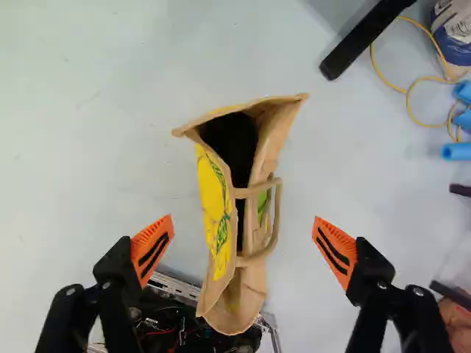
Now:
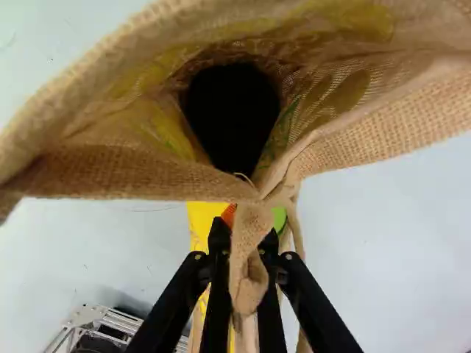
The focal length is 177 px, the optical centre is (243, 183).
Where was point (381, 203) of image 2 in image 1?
[323, 186]
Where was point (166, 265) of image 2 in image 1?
[188, 236]
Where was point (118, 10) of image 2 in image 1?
[167, 85]
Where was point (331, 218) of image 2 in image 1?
[293, 196]
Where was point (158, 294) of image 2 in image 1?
[181, 260]
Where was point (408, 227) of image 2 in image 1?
[344, 201]
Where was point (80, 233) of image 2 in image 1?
[132, 215]
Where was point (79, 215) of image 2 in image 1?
[133, 201]
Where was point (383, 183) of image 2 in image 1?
[321, 173]
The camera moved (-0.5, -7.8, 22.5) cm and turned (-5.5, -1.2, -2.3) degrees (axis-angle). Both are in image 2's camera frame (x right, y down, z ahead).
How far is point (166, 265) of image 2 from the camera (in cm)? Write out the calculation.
Same point in image 1: (188, 236)
Lens distortion: small
Without the rotation = (188, 236) rotated by (5.5, 1.2, 2.3) degrees = (192, 216)
Disparity in y = 216 - 265 = -49 px
Pixels from centre = 216 - 183 = 33 px
Depth = (focal length × move down - pixels from centre × move ahead) / disparity = (177 × (-7.8) - 33 × 22.5) / (-49) = (-1380.6 - 742.5) / (-49) = -2123.1 / (-49) = 43.3 cm
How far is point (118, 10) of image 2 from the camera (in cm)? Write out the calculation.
Same point in image 1: (167, 85)
Lens distortion: too large to triangulate
Estimated depth ≈ 25.6 cm
